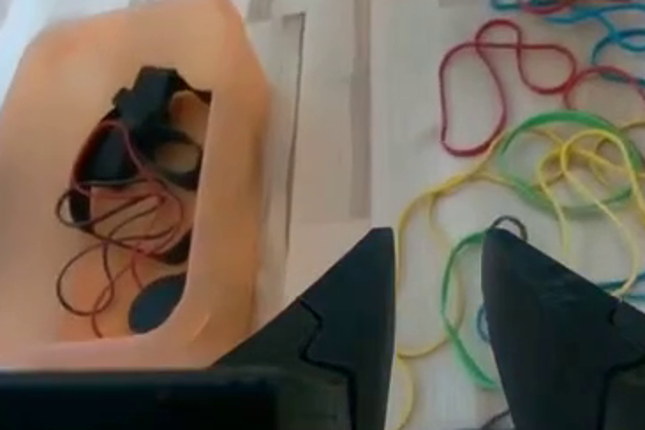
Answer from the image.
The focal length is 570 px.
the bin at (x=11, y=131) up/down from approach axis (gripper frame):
3.4cm down
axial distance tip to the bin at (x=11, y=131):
18.3cm
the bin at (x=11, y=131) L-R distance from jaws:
20.6cm to the left
